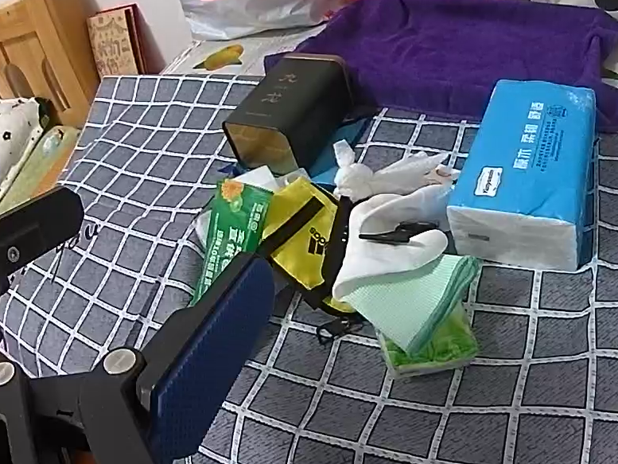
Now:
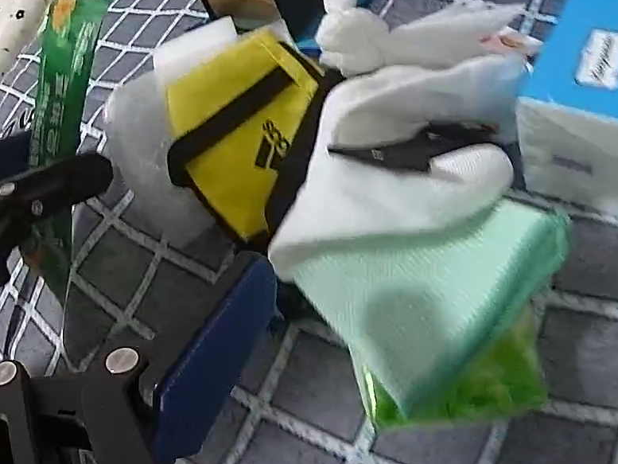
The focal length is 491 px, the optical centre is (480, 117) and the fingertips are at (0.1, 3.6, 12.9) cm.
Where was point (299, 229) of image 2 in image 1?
[347, 275]
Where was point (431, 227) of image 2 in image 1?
[411, 269]
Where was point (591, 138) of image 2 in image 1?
[487, 222]
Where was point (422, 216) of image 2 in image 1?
[407, 263]
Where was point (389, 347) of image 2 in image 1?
[396, 325]
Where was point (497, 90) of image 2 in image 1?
[437, 203]
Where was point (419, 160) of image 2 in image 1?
[403, 238]
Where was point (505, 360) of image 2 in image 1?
[454, 332]
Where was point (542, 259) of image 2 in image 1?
[465, 276]
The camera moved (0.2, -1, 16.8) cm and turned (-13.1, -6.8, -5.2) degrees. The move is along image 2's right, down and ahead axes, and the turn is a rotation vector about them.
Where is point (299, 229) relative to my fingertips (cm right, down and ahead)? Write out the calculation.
In image 1: (347, 275)
Lens distortion: significant, but it mostly cancels in the depth
Without the rotation = (347, 275) rotated by (13.1, 6.8, 5.2) degrees = (404, 146)
Shift in x = 404 - 299 = 105 px
Pixels from centre = 404 - 480 = -76 px
Depth = (focal length * move right - pixels from centre * move ahead) / shift = (491 * 0.2 - (-76) * 16.8) / 105 = (98.2 - (-1276.8)) / 105 = 1375 / 105 = 13.1 cm
Right of the camera ~ -5.2 cm
Down from the camera ~ 3.2 cm
From the fingertips = (right, down, depth) - fingertips = (-5.2, 3.2, 13.1) - (0.1, 3.6, 12.9) = (-5.3, -0.4, 0.2) cm
If I closed now, would that point be between the fingertips? no
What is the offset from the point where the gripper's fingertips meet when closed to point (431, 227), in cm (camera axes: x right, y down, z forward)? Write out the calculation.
In image 1: (411, 269)
Lens distortion: too large to triangulate
Depth by eye ~ 13.8 cm
Right of the camera = (x - centre x) * depth / focal length = (431 - 480) * 13.8 / 491 = -1.4 cm
Down from the camera = (y - centre y) * depth / focal length = (227 - 117) * 13.8 / 491 = 3.1 cm
From the fingertips = (right, down, depth) - fingertips = (-1.4, 3.1, 13.8) - (0.1, 3.6, 12.9) = (-1.5, -0.5, 0.9) cm
If I closed now, would that point be between the fingertips? maybe
